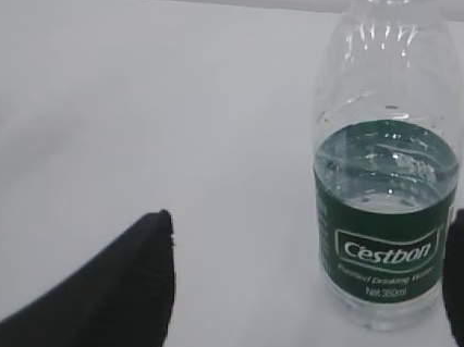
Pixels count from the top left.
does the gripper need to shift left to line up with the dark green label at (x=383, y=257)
No
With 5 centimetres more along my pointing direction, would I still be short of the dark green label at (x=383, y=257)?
Yes
